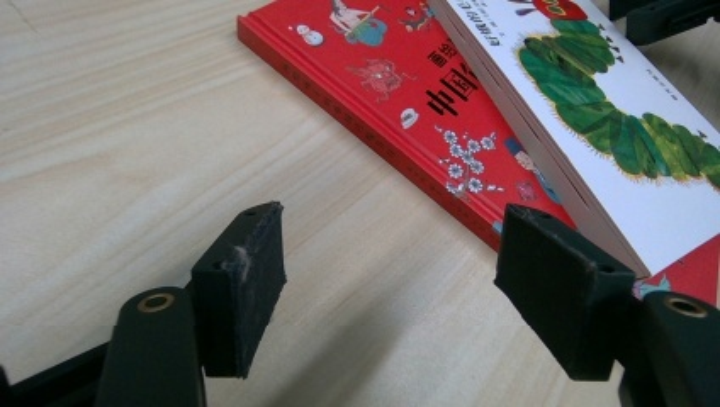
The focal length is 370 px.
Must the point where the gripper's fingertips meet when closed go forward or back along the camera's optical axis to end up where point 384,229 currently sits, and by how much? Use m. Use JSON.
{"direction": "forward", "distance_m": 0.032}

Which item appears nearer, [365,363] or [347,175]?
[365,363]

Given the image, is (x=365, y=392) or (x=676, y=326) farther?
(x=365, y=392)

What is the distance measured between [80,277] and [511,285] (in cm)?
12.1

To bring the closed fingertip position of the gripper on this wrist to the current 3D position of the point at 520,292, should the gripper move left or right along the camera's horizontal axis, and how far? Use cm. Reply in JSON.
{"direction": "right", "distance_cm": 2.9}

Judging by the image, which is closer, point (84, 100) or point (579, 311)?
point (579, 311)

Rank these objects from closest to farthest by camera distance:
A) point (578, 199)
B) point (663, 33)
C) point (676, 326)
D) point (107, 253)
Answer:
point (676, 326), point (107, 253), point (578, 199), point (663, 33)

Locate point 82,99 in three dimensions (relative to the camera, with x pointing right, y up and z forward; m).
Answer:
(-0.101, 0.038, 0.133)

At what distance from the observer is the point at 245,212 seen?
0.09m

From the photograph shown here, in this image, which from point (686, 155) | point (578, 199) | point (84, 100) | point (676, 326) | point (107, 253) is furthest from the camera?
point (686, 155)

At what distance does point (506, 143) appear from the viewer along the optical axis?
17.4 cm

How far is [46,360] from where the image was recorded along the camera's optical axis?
0.10m

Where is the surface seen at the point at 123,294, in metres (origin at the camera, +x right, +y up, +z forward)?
(-0.071, -0.027, 0.109)

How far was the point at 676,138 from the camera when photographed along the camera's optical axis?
193mm

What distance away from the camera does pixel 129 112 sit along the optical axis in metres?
0.14

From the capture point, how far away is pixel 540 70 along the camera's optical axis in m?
0.19

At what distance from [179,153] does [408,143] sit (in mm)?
90

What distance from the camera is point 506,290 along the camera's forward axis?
0.306 feet

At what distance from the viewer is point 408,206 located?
154 millimetres

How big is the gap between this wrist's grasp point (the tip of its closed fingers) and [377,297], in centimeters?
3.2

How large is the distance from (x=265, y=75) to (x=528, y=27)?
0.15 metres

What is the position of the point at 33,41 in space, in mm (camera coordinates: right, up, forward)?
(-123, 61, 138)

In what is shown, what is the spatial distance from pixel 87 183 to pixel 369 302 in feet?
0.34

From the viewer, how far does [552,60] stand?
19.6 cm

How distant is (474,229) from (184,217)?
0.369 feet

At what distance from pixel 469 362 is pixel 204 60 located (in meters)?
0.16

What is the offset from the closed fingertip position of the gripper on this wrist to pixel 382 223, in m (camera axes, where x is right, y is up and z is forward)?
(0.000, 0.000, 0.033)
